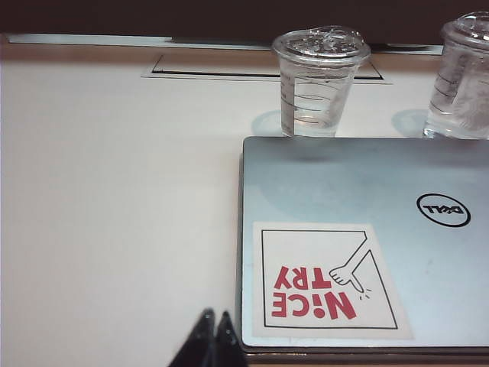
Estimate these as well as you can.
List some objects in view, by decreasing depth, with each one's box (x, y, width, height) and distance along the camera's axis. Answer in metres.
- clear plastic cup: [424, 11, 65, 128]; 0.363 m
- clear plastic cup: [272, 26, 99, 111]; 0.318 m
- silver Dell laptop: [240, 137, 249, 225]; 0.250 m

